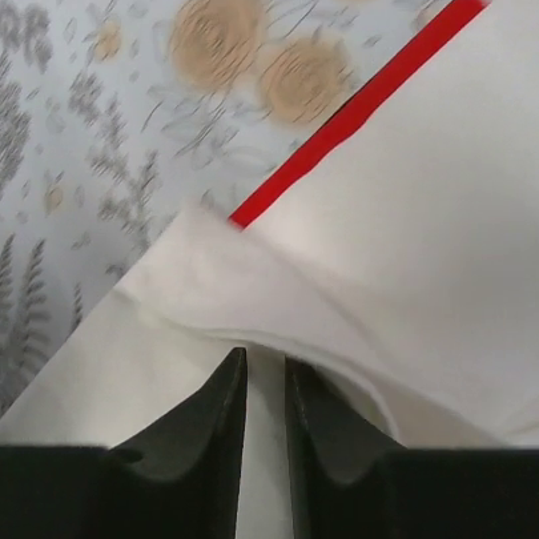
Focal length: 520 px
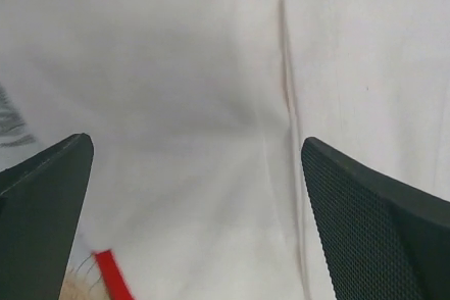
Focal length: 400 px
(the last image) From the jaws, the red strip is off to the left as seen in the photo.
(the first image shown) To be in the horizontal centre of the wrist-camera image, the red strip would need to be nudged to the left.
